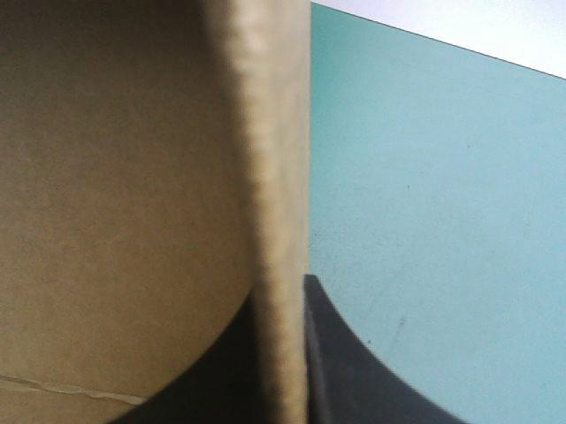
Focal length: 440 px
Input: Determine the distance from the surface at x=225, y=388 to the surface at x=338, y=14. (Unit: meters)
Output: 0.605
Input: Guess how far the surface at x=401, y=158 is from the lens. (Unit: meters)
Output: 0.502
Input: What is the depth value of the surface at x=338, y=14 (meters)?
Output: 0.601
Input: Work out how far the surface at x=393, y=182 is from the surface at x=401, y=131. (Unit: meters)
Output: 0.070
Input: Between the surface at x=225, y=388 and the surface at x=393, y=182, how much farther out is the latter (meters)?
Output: 0.421
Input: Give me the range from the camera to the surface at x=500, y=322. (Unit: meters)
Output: 0.421
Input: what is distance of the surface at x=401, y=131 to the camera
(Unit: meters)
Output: 0.518
